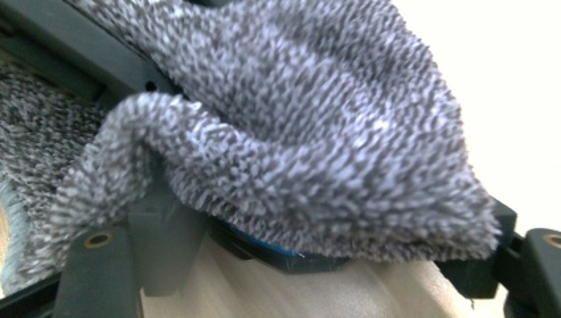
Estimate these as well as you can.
Q1. Where along the depth axis is the surface at (523, 29), counting from the camera?
A1. 158 millimeters

Q2. The surface at (250, 207) is how far from the camera?
A2. 63 millimeters

Q3. In this picture, how far from the camera is the surface at (401, 104)?
A3. 67 millimeters

Q4. Measure the surface at (408, 74) to the surface at (33, 256), straight line.
A4. 104 millimeters

Q5. Report the depth value at the surface at (168, 260).
A5. 68 millimeters

Q6. Work out how far the surface at (401, 104) is from the surface at (168, 260).
A6. 67 millimeters

Q7. Determine whether the surface at (33, 256) is positioned at a distance of less than 100 millimeters from the camera.
A7. Yes

